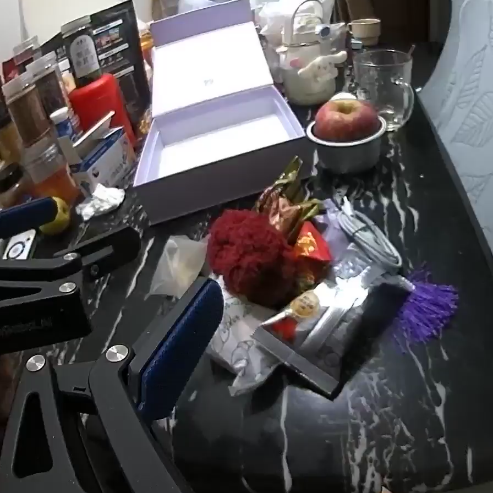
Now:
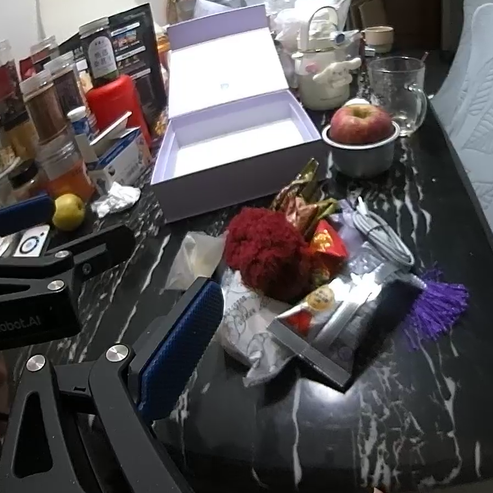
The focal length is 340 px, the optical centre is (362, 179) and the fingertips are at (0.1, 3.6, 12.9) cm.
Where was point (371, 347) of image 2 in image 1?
[359, 352]
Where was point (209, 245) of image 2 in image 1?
[191, 249]
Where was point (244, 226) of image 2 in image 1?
[226, 229]
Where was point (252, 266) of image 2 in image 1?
[234, 272]
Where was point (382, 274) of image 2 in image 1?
[368, 277]
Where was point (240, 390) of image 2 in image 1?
[227, 399]
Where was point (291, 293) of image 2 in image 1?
[275, 298]
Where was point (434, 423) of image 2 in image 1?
[424, 430]
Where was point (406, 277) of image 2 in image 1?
[393, 279]
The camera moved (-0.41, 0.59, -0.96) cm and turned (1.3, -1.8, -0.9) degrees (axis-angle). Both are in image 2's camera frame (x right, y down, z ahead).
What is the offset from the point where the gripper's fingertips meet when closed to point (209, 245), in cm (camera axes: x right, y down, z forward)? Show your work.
Same point in image 1: (191, 249)
Lens distortion: too large to triangulate
Depth by eye ≈ 26.1 cm
Right of the camera ≈ -12.9 cm
Down from the camera ≈ 5.6 cm
From the fingertips = (right, down, depth) − fingertips = (-12.9, 5.6, 26.1) − (0.1, 3.6, 12.9) = (-13.0, 2.0, 13.2) cm
Is that point where the fingertips would close? no
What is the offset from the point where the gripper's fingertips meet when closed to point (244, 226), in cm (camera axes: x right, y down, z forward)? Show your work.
Same point in image 1: (226, 229)
Lens distortion: small
Corrected for the turn = (226, 229) rotated by (-1.3, 1.8, 0.9) degrees = (237, 234)
Parallax in y = 234 − 226 = 8 px, too small to triangulate
Depth by eye ≈ 27.3 cm
Right of the camera ≈ -10.0 cm
Down from the camera ≈ 4.0 cm
From the fingertips = (right, down, depth) − fingertips = (-10.0, 4.0, 27.3) − (0.1, 3.6, 12.9) = (-10.1, 0.4, 14.4) cm
Is that point where the fingertips would close? no
